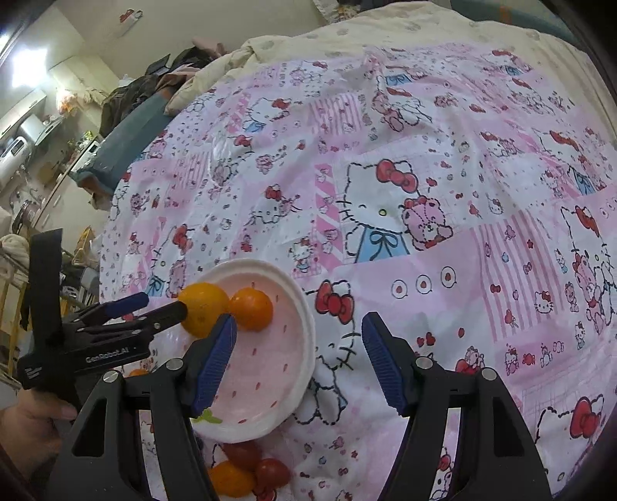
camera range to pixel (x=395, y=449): 13.3 cm
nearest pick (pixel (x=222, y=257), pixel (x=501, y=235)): pixel (x=501, y=235)
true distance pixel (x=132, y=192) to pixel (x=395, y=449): 61.2 cm
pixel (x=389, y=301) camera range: 18.7 cm
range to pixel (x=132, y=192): 42.1 cm
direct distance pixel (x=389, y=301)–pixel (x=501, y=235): 12.6 cm
